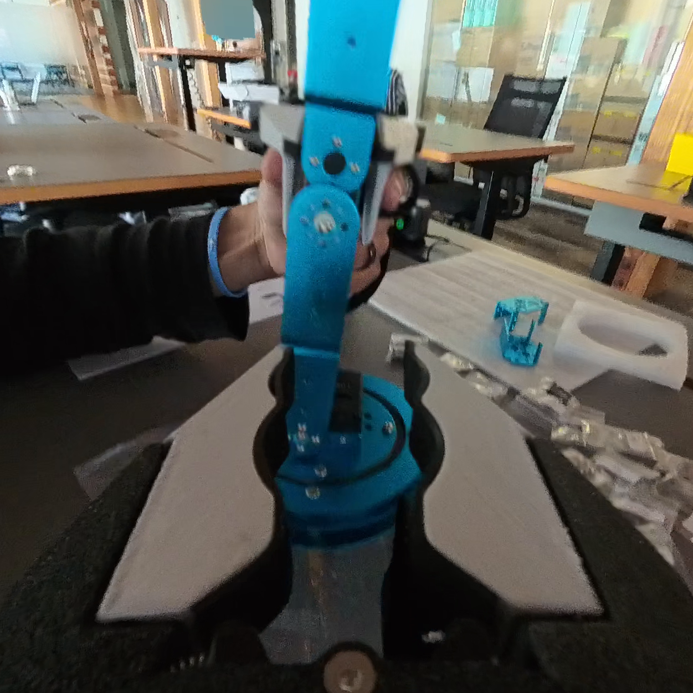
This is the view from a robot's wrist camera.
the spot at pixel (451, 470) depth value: 83 millimetres
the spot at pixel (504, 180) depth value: 2374 millimetres
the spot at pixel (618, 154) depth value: 3867 millimetres
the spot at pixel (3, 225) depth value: 1441 millimetres
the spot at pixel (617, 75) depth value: 3779 millimetres
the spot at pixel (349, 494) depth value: 204 millimetres
